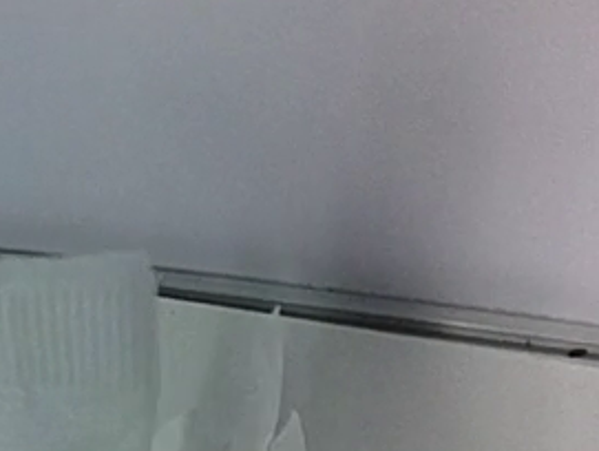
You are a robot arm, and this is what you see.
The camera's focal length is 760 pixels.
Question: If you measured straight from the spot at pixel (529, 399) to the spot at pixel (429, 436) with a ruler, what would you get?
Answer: Roughly 5.0 centimeters.

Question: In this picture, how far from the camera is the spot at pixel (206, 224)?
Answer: Roughly 36.5 centimeters.

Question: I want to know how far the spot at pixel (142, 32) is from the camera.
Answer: Roughly 27.7 centimeters.

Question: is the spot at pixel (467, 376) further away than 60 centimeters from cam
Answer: Nope.

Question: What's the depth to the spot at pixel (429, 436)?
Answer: Roughly 32.3 centimeters.

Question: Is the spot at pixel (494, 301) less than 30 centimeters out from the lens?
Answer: Nope.

